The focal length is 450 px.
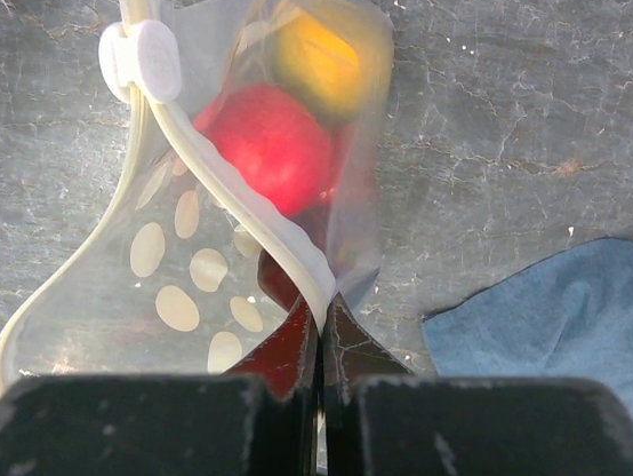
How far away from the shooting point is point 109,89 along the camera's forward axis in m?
0.33

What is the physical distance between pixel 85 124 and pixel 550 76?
1.184 feet

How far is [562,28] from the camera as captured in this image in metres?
0.33

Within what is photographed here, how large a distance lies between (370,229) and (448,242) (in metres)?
0.07

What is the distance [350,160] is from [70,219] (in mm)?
232

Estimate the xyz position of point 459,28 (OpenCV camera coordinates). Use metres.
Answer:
(0.107, -0.156, 0.329)

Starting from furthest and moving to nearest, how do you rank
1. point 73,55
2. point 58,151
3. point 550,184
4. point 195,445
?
point 550,184, point 58,151, point 73,55, point 195,445

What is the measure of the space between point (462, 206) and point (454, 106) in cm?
8.2

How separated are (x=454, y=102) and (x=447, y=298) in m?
0.17

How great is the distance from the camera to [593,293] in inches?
14.59

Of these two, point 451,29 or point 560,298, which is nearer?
point 451,29

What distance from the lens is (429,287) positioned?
0.40 meters

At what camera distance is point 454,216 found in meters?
0.38

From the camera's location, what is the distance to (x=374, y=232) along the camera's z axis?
379 mm

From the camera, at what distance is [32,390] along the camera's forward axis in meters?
0.04

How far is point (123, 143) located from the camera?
1.141ft

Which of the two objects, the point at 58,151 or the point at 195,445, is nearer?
the point at 195,445

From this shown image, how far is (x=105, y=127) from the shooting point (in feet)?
1.12

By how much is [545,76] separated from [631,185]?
0.418 ft

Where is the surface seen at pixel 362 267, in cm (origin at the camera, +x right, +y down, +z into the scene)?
(4.0, 2.5, 38.6)

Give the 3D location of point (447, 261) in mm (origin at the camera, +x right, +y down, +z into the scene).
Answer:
(115, 21, 391)

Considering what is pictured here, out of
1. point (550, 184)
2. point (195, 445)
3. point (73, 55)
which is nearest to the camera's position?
point (195, 445)

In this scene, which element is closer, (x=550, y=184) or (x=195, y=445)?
(x=195, y=445)
